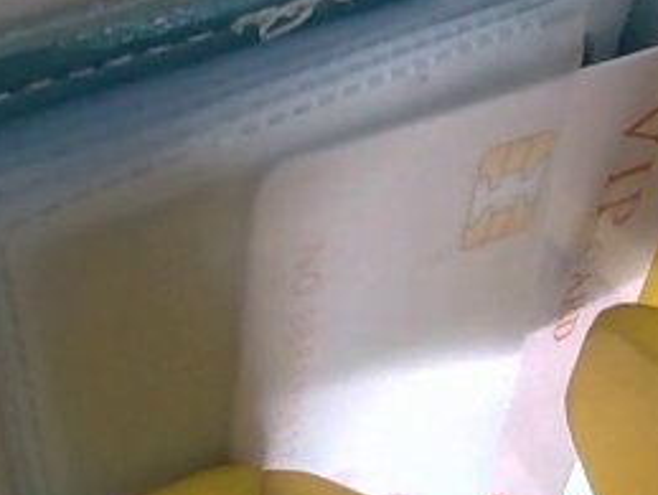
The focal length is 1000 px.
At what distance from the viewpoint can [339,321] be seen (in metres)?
0.092

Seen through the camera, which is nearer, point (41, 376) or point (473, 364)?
point (41, 376)

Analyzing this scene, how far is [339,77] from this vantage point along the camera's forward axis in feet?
0.245

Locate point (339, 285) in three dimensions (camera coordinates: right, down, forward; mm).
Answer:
(1, 3, 89)

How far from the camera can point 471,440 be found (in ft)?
0.394

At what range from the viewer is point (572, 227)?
105mm

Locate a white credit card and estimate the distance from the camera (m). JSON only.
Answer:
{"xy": [423, 275], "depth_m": 0.095}

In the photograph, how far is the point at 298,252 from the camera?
83 mm

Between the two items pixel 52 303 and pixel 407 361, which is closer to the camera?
pixel 52 303

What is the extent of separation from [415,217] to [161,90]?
1.14 inches

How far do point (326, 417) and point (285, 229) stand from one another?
1.01 inches

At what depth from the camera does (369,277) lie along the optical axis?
9.0cm

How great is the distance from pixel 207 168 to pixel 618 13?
4.6cm

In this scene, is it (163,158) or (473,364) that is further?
(473,364)

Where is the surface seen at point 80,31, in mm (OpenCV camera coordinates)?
(-17, -15, 65)

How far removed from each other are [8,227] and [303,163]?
23 millimetres

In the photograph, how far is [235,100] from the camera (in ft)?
0.233

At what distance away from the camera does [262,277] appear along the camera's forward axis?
8.2 centimetres
